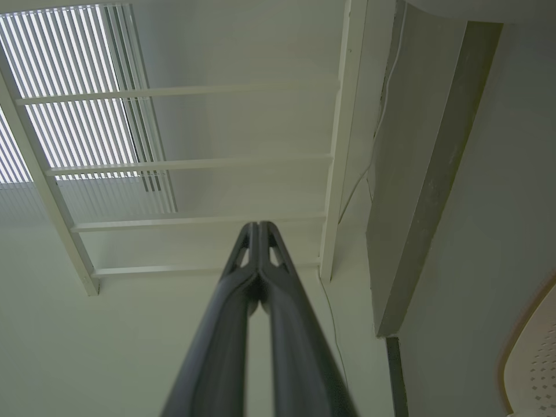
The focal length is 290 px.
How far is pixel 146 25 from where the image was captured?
0.750 m

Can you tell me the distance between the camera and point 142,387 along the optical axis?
3.030 feet

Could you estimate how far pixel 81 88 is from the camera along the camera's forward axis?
72.1 centimetres

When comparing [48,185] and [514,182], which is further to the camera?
[48,185]

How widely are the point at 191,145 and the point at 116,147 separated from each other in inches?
9.70

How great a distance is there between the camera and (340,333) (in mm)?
1055

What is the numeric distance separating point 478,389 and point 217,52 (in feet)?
3.522

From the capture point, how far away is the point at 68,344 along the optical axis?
0.928 m

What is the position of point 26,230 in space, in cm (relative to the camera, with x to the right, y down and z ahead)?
(-100.7, 9.0, 102.0)

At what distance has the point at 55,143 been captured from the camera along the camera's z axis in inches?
30.78

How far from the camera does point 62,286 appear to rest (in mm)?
981

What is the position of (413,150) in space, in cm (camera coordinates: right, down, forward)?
(32.3, -13.9, 71.1)

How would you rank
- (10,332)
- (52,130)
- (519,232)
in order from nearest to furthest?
(519,232), (52,130), (10,332)

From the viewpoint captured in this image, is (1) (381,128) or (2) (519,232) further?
(1) (381,128)

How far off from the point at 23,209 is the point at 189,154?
73.1 centimetres

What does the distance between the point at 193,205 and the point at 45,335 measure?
0.711m

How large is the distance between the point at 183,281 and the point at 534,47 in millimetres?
1086

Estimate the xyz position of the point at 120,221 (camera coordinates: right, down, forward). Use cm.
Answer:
(-58.2, 4.9, 99.1)

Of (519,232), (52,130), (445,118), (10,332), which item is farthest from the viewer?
(10,332)

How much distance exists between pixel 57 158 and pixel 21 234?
18.53 inches

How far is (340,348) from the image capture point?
3.413 feet

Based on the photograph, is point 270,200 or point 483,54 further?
point 270,200

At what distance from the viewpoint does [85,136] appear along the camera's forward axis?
790 millimetres
